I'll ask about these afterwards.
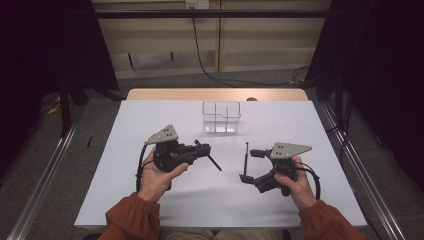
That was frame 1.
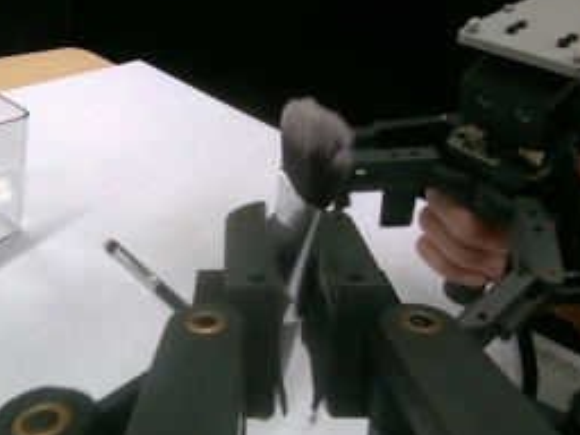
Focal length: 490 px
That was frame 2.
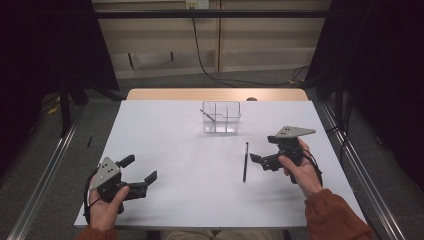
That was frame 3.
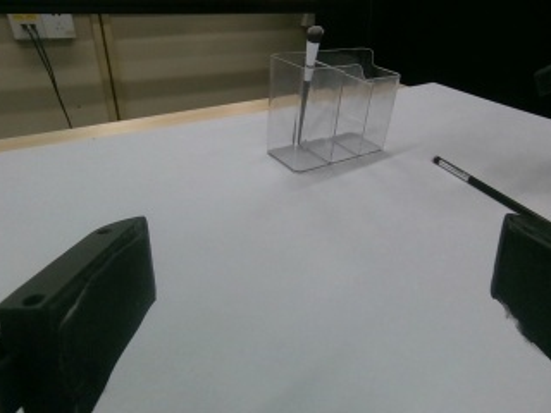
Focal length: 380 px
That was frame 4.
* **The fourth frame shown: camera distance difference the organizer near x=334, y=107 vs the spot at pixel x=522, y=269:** 27.0 cm.
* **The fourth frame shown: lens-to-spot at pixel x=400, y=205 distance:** 32.7 cm.
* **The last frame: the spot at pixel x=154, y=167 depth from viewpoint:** 36.0 cm.
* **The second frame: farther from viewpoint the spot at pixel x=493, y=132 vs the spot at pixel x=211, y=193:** The spot at pixel x=211, y=193.
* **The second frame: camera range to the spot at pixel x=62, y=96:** 46.4 cm.
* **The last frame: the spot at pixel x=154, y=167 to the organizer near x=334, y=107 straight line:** 18.0 cm.
